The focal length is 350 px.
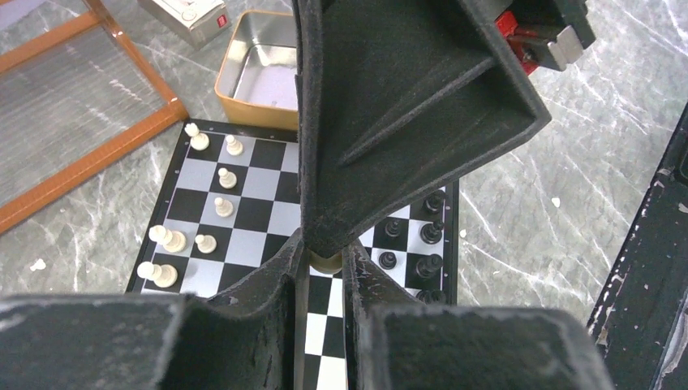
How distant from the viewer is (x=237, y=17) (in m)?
0.436

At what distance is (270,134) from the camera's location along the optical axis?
1.170 feet

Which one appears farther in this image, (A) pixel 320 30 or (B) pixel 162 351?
(A) pixel 320 30

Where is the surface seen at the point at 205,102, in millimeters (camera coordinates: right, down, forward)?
(-153, -105, 388)

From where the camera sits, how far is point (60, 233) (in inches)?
12.98

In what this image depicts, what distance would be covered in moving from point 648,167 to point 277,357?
462 mm

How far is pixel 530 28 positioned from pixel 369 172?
0.056 meters

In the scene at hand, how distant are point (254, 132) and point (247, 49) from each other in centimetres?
11.4

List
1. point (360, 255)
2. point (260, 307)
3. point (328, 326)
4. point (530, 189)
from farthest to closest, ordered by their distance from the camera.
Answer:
point (530, 189), point (328, 326), point (360, 255), point (260, 307)

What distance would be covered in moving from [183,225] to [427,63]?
0.290 metres

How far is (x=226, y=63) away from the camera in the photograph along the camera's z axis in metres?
0.356

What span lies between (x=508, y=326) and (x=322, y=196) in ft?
0.253

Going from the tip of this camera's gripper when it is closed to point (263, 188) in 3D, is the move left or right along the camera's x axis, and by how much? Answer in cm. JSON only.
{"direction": "left", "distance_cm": 7.0}

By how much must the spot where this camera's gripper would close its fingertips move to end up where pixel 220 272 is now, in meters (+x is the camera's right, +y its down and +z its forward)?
(-0.101, 0.048, 0.156)

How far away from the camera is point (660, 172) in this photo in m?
0.370

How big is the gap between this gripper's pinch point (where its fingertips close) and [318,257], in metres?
0.019

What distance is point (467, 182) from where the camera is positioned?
36.1 centimetres

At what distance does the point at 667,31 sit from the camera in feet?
1.462

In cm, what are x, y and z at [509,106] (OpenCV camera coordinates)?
(4.4, -2.4, 9.2)

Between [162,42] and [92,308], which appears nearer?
[92,308]

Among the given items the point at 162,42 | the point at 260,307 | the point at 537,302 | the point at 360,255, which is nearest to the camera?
the point at 260,307

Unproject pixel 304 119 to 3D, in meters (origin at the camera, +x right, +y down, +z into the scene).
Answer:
(-0.010, -0.020, 0.092)

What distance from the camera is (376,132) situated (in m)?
0.095

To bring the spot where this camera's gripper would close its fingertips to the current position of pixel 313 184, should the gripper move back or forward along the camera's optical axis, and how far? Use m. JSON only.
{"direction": "back", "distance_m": 0.046}

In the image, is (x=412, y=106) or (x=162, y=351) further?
(x=412, y=106)

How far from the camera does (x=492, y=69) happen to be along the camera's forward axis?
84 mm

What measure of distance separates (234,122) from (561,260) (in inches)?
13.84
